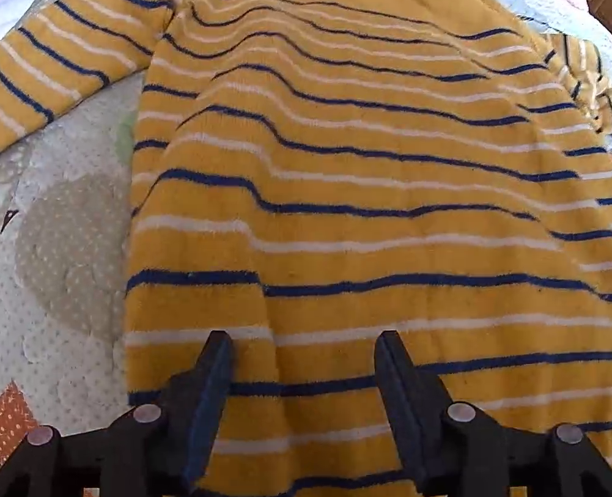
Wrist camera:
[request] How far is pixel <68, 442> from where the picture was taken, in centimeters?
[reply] around 6.7 cm
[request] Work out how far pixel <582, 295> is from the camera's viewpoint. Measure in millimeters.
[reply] around 167 mm
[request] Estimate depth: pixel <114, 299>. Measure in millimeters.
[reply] around 142 mm
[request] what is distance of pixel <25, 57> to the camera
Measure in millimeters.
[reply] around 197 mm
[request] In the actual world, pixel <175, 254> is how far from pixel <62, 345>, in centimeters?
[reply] around 6.7 cm
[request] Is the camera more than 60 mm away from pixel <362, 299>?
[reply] yep
